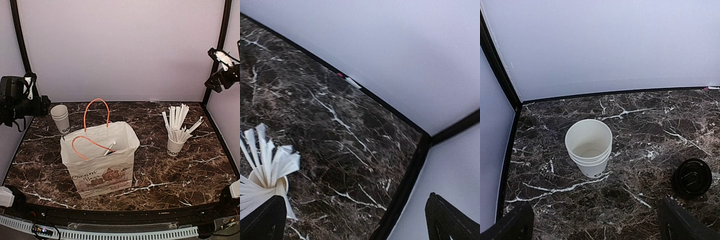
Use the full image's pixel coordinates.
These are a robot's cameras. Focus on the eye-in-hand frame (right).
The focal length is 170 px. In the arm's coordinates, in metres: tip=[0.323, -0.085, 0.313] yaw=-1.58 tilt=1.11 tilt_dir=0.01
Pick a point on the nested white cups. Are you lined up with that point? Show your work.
Nested white cups: pixel (589, 147)
Spot straight below the gripper: (600, 232)
Error right in the image ≈ -0.020 m
Error up in the image ≈ 0.167 m
Image right, in the arm's axes = (cos(yaw), sin(yaw)) = (cos(-1.58), sin(-1.58)) = (-0.009, -1.000)
Image up, in the arm's axes = (-sin(yaw), cos(yaw)) = (1.000, -0.009)
Move = error right · image right + error up · image up = -0.020 · (-0.009, -1.000) + 0.167 · (1.000, -0.009) = (0.167, 0.018) m
Target = tip + move = (0.323, -0.085) + (0.167, 0.018) = (0.490, -0.067) m
Distance to move = √(0.167² + 0.018²) = 0.168 m
Lined up (within 0.02 m)? 0.168 ≥ 0.02, so no
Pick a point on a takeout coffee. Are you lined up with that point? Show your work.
Takeout coffee: pixel (691, 176)
Spot straight below the gripper: (600, 232)
Error right in the image ≈ 0.215 m
Error up in the image ≈ 0.099 m
Image right, in the arm's axes = (cos(yaw), sin(yaw)) = (cos(-1.58), sin(-1.58)) = (-0.009, -1.000)
Image up, in the arm's axes = (-sin(yaw), cos(yaw)) = (1.000, -0.009)
Move = error right · image right + error up · image up = 0.215 · (-0.009, -1.000) + 0.099 · (1.000, -0.009) = (0.097, -0.216) m
Target = tip + move = (0.323, -0.085) + (0.097, -0.216) = (0.420, -0.301) m
Distance to move = √(0.097² + (-0.216)²) = 0.237 m
Lined up (within 0.02 m)? 0.237 ≥ 0.02, so no
